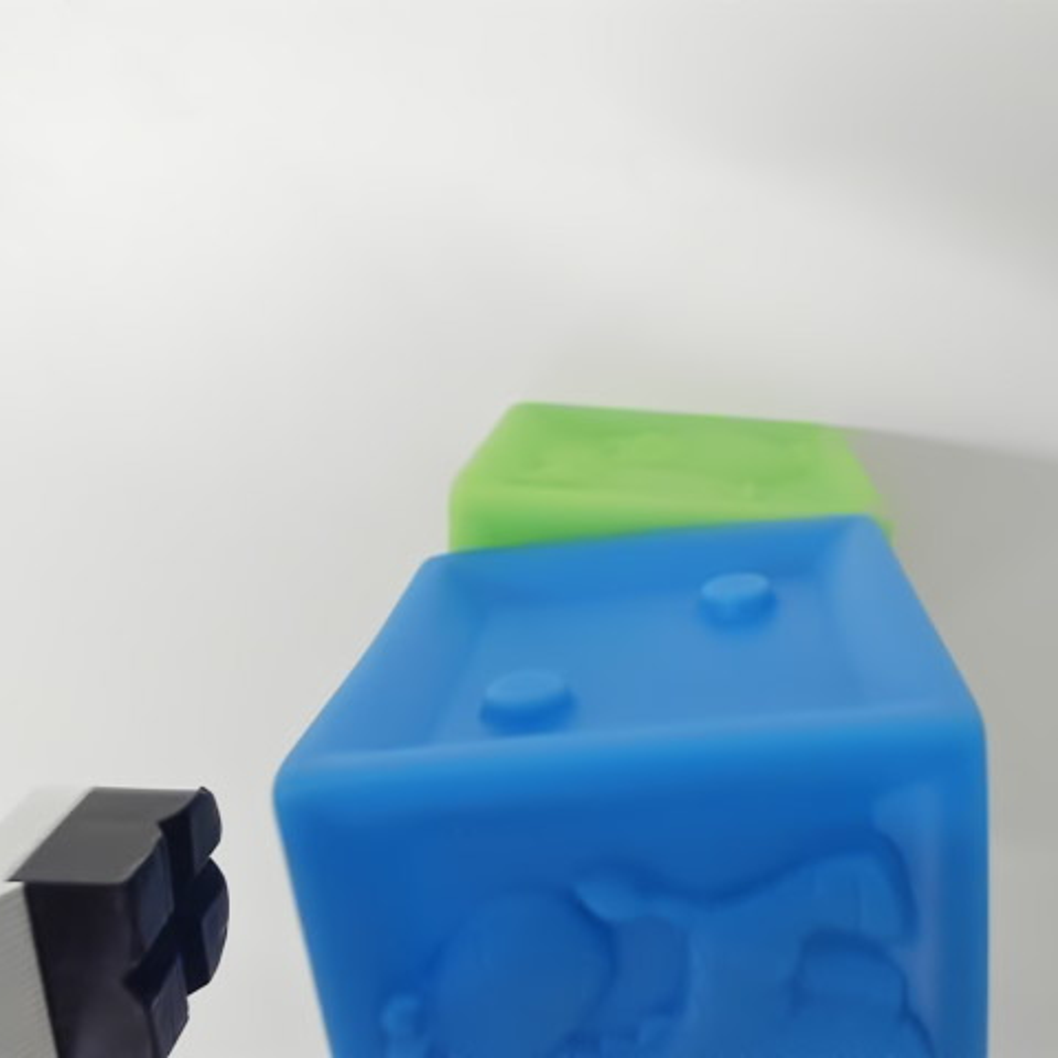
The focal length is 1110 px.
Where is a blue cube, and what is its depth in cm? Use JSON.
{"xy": [638, 794], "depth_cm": 8.6}
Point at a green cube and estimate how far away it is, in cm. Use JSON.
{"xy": [560, 472], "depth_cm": 14.3}
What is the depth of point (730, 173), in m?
0.17
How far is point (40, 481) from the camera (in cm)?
18.2
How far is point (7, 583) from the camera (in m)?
0.19
